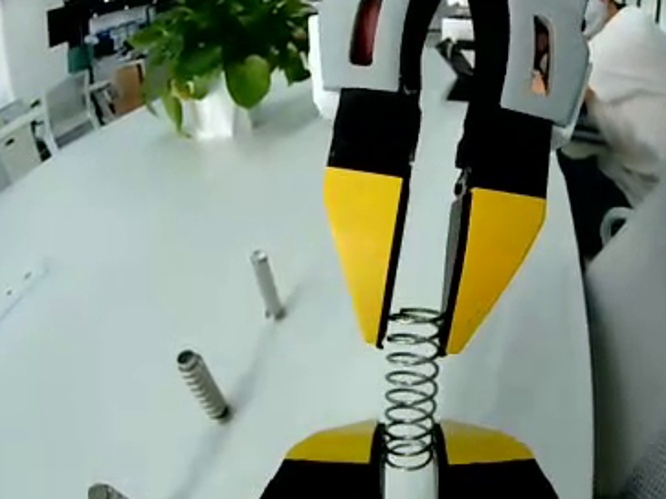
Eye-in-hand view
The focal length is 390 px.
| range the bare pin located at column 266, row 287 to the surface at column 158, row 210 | 288 mm |
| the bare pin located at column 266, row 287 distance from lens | 277 mm |
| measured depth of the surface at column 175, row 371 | 265 mm |
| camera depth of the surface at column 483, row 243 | 95 mm |
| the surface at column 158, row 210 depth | 481 mm |
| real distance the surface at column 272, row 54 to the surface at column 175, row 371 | 522 mm |
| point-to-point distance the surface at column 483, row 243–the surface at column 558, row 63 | 57 mm |
